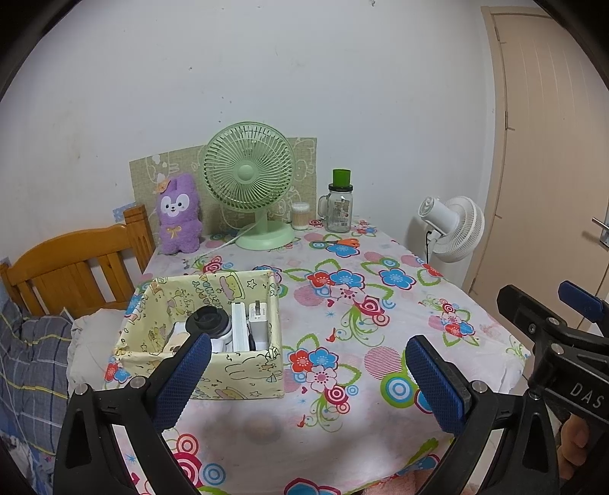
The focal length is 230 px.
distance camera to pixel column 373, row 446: 196 mm
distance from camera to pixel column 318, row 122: 641 mm
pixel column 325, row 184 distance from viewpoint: 756 mm
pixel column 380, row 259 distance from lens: 558 mm
